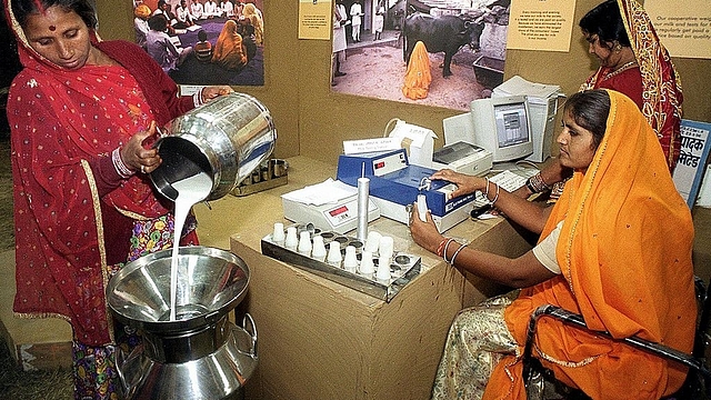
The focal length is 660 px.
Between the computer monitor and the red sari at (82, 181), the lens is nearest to the red sari.
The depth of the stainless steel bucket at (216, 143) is 1.78 m.
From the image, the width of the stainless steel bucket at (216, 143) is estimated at 0.25 m.
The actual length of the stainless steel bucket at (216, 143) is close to 0.38 m.
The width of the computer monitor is 0.40 m.
